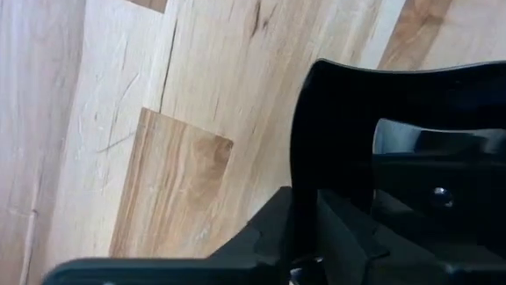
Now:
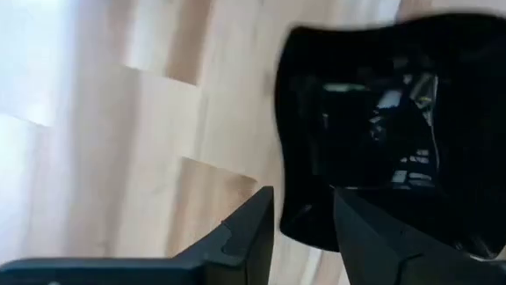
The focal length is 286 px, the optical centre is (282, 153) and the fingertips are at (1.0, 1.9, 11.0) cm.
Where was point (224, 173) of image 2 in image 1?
[195, 132]
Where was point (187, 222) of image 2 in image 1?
[145, 189]
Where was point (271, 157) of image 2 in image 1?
[254, 115]
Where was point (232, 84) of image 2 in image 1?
[209, 16]
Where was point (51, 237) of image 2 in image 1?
out of view
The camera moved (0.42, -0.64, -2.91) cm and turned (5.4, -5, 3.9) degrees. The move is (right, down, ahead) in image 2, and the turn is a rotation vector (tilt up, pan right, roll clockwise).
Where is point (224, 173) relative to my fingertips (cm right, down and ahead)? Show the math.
Same point in image 1: (195, 132)
Lens distortion: small
Without the rotation = (195, 132) rotated by (-5.4, 5, -3.9) degrees = (221, 164)
Parallax in y = 164 - 173 = -9 px, too small to triangulate
Estimated depth ≈ 15.9 cm
Right of the camera = (x - centre x) × depth / focal length = (224 - 282) × 15.9 / 286 = -3.2 cm
Down from the camera = (y - centre y) × depth / focal length = (173 - 153) × 15.9 / 286 = 1.1 cm
From the fingertips = (right, down, depth) - fingertips = (-3.2, 1.1, 15.9) - (1.0, 1.9, 11.0) = (-4.2, -0.8, 4.9) cm
If I closed now, would that point be between the fingertips? no
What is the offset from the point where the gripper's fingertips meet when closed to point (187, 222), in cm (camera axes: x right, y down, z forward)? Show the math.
Same point in image 1: (145, 189)
Lens distortion: small
Without the rotation = (145, 189) rotated by (-5.4, 5, -3.9) degrees = (176, 223)
Parallax in x = 176 - 187 = -11 px
Pixels from centre = 176 - 282 = -106 px
Depth = (focal length × move right - pixels from centre × move ahead) / parallax = (286 × 0.42 - (-106) × (-2.91)) / (-11) = (120.12 - 308.46) / (-11) = -188.34 / (-11) = 17.1 cm
Right of the camera = (x - centre x) × depth / focal length = (187 - 282) × 17.1 / 286 = -5.7 cm
Down from the camera = (y - centre y) × depth / focal length = (222 - 153) × 17.1 / 286 = 4.1 cm
From the fingertips = (right, down, depth) - fingertips = (-5.7, 4.1, 17.1) - (1.0, 1.9, 11.0) = (-6.7, 2.2, 6.1) cm
If I closed now, would that point be between the fingertips? no
